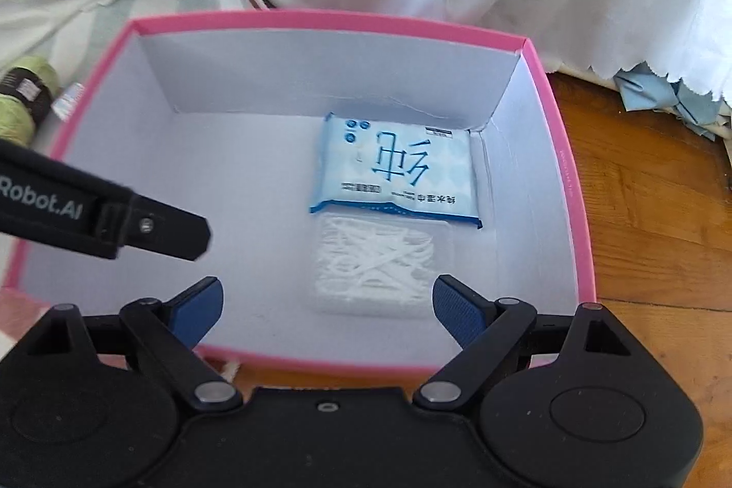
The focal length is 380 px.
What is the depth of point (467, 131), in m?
0.30
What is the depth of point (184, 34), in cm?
24.2
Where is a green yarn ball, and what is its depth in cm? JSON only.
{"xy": [15, 101], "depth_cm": 28.6}
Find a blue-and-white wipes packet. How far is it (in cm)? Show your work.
Pixel: (399, 172)
Edges: (318, 163), (474, 177)
Apparent span = sqrt((474 - 318)^2 + (177 - 163)^2) = 157 px
Actual span: about 11.6 cm
Depth = focal length * actual span / apparent span = 380 * 11.6 / 157 = 28.1 cm
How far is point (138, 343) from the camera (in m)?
0.07
